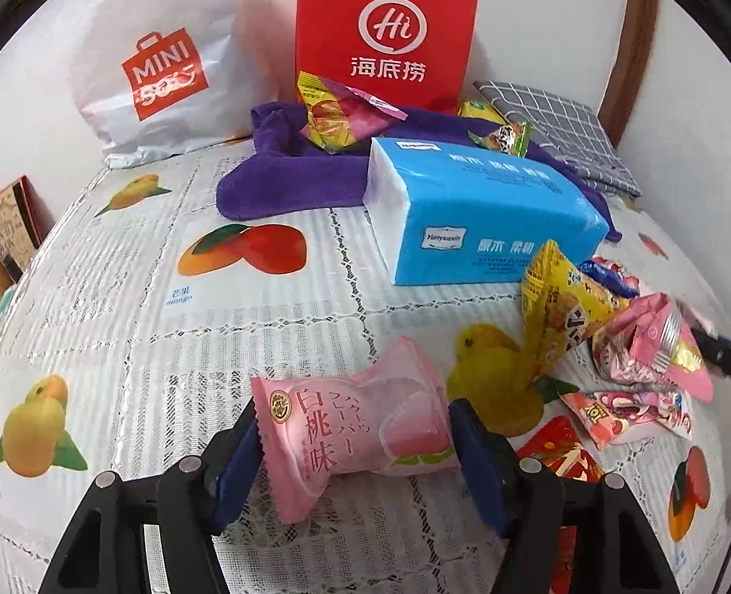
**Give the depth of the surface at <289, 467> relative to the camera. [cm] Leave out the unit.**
8.5

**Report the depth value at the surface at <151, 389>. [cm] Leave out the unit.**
11.5

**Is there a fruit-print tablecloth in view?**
yes

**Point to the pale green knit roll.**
not visible

